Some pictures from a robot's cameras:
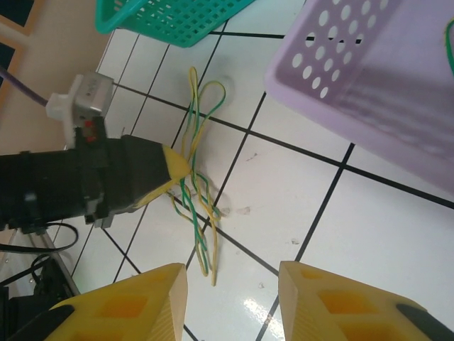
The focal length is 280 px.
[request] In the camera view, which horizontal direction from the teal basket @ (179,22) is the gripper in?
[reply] right
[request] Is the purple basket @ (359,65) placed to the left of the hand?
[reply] nope
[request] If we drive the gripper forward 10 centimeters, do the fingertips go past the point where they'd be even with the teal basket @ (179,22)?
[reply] nope
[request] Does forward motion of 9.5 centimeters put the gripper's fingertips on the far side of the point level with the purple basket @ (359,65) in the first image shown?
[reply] nope
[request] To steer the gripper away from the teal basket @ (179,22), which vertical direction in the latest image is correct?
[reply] down
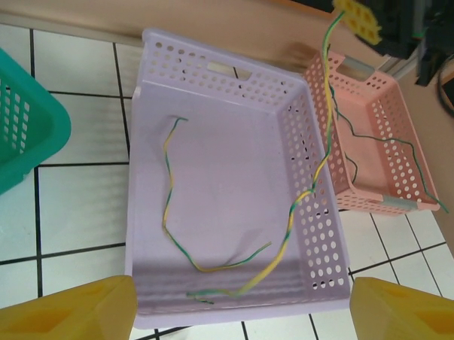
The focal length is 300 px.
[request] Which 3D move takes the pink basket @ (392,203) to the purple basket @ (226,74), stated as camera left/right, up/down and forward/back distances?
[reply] 24.9 centimeters to the left, 19.0 centimeters up and 0.5 centimeters back
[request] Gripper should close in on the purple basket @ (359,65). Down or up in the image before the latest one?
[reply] up
